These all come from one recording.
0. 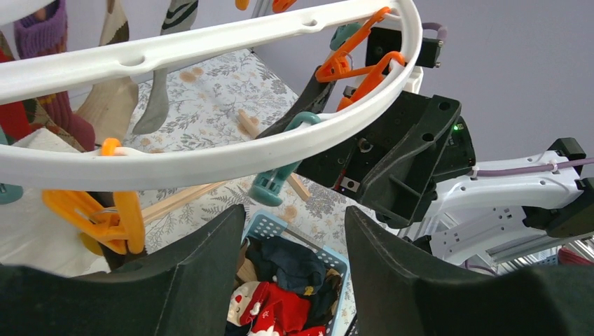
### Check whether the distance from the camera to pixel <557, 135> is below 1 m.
Yes.

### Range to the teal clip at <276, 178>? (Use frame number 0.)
0.154 m.

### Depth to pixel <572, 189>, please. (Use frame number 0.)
0.354 m.

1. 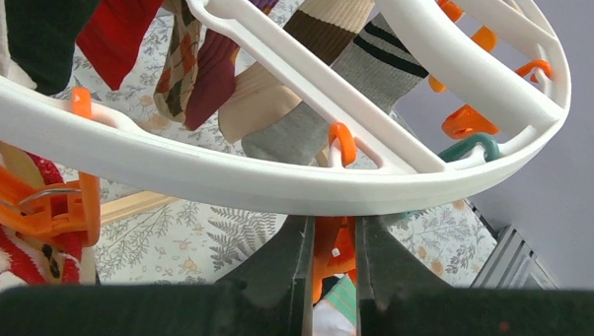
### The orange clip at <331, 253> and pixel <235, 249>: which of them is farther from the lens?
Pixel <235, 249>.

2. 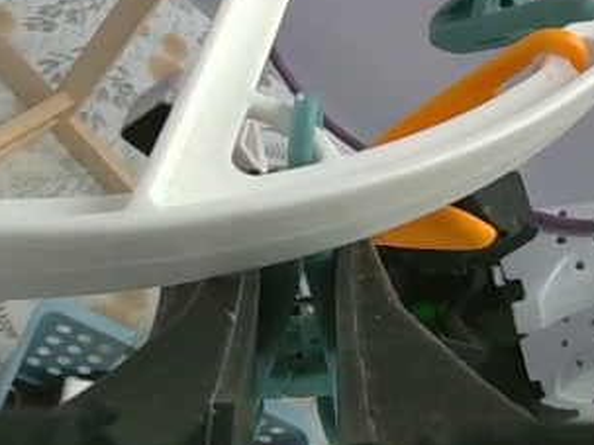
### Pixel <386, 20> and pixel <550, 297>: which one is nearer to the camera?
Pixel <550, 297>.

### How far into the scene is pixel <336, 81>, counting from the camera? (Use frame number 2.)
0.942 m.

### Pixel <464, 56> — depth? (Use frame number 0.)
0.685 m.

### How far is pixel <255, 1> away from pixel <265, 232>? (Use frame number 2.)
0.043 m.

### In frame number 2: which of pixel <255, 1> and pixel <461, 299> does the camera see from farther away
Pixel <461, 299>.

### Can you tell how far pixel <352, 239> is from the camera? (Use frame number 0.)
0.126 m.

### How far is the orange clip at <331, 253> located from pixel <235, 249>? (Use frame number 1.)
0.485 m.

